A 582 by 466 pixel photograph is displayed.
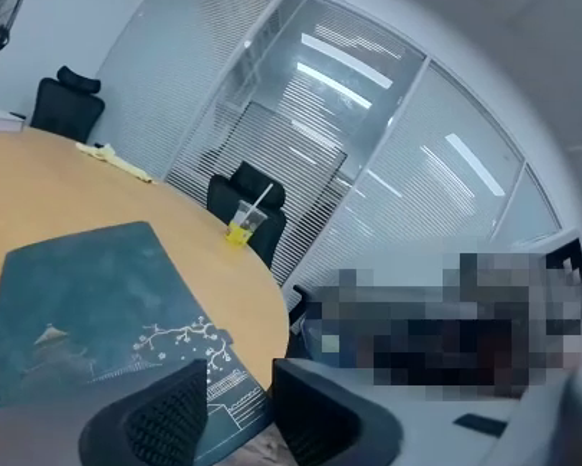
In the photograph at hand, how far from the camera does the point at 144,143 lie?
1.21m

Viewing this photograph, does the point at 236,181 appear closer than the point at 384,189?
Yes

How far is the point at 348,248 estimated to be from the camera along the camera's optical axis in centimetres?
134.6

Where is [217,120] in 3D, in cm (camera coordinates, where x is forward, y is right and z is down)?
(126.3, -43.9, -73.9)

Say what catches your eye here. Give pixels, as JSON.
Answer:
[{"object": "cover", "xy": [78, 304]}]

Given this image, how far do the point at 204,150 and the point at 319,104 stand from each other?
779 mm

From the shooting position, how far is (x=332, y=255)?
1.35 meters

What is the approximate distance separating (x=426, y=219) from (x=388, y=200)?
28.5cm

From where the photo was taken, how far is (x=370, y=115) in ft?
4.27

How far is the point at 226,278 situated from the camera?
38.6 cm

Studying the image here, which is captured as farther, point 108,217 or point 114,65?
point 114,65

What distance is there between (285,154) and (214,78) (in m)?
0.69

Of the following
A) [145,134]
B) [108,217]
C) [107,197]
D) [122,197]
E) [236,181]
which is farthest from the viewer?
[145,134]

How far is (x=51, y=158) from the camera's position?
0.30 meters

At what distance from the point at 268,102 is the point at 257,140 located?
253mm

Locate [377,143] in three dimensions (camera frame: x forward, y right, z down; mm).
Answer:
(1296, 536, -544)

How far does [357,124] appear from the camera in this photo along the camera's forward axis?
130.7cm

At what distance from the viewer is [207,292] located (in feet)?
0.97
